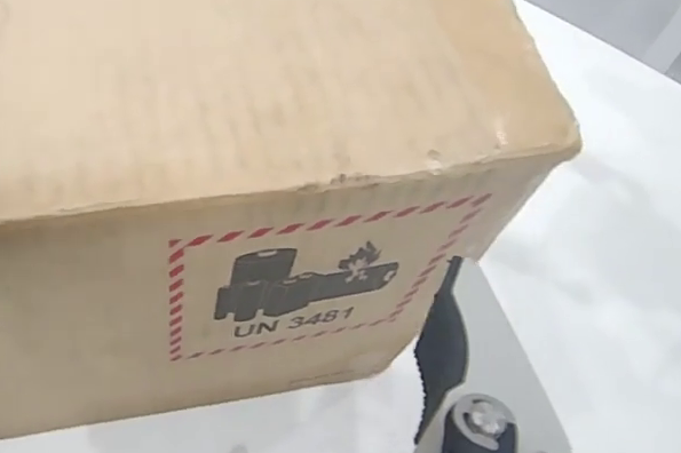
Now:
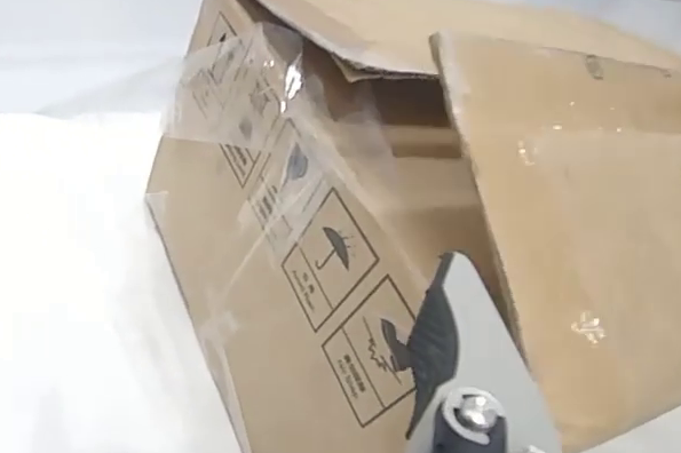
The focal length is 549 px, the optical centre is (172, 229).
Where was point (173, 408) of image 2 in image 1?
out of view
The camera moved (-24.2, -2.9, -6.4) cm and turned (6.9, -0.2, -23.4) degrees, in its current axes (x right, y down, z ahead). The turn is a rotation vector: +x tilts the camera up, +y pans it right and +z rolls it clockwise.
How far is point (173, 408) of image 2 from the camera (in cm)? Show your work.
Match in image 1: out of view, so can't triangulate
Estimated depth ≈ 28.9 cm
